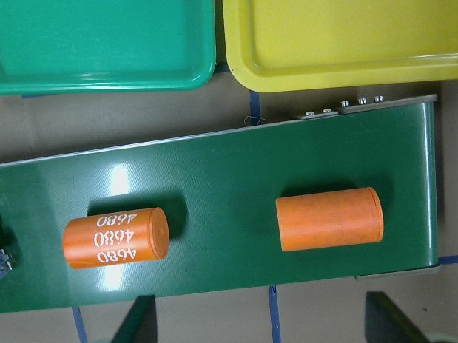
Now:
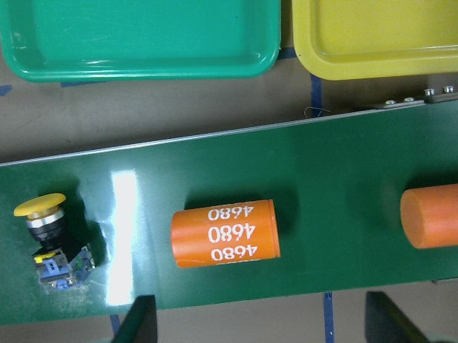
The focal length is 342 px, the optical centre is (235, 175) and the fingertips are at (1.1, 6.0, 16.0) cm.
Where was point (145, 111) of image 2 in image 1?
[98, 120]
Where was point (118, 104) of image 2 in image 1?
[74, 114]
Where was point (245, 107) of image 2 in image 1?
[188, 117]
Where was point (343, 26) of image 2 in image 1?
[276, 42]
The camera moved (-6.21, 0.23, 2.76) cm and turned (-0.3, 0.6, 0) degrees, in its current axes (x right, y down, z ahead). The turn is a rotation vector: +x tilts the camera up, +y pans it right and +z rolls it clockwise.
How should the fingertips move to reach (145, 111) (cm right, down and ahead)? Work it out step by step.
Same point in image 1: (98, 120)
Lens distortion: small
With the camera's turn undone = (98, 120) rotated by (0.3, -0.6, 0) degrees = (94, 118)
Shift in x = 94 - 145 = -51 px
Pixels from centre = 94 - 235 = -141 px
Depth = (focal length * move right - pixels from centre * move ahead) / shift = (342 * (-6.21) - (-141) * 2.76) / (-51) = (-2123.82 - (-389.16)) / (-51) = -1734.66 / (-51) = 34.0 cm
Right of the camera = (x - centre x) * depth / focal length = (145 - 235) * 34.0 / 342 = -8.9 cm
Down from the camera = (y - centre y) * depth / focal length = (111 - 175) * 34.0 / 342 = -6.4 cm
From the fingertips = (right, down, depth) - fingertips = (-8.9, -6.4, 34.0) - (1.1, 6.0, 16.0) = (-10.0, -12.4, 18.0) cm
Between the fingers? no
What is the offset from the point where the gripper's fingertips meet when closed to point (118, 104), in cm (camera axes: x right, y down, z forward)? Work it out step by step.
Same point in image 1: (74, 114)
Lens distortion: small
With the camera's turn undone = (74, 114) rotated by (0.3, -0.6, 0) degrees = (69, 112)
Shift in x = 69 - 118 = -49 px
Pixels from centre = 69 - 235 = -166 px
Depth = (focal length * move right - pixels from centre * move ahead) / shift = (342 * (-6.21) - (-166) * 2.76) / (-49) = (-2123.82 - (-458.16)) / (-49) = -1665.66 / (-49) = 34.0 cm
Right of the camera = (x - centre x) * depth / focal length = (118 - 235) * 34.0 / 342 = -11.6 cm
Down from the camera = (y - centre y) * depth / focal length = (104 - 175) * 34.0 / 342 = -7.1 cm
From the fingertips = (right, down, depth) - fingertips = (-11.6, -7.1, 34.0) - (1.1, 6.0, 16.0) = (-12.7, -13.1, 18.0) cm
Between the fingers? no
